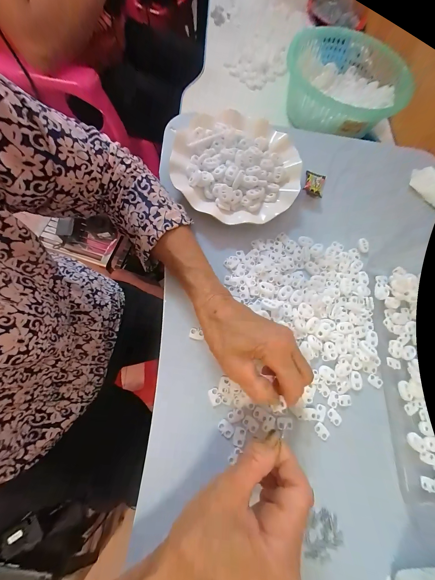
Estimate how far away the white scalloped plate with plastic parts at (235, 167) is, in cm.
31.4
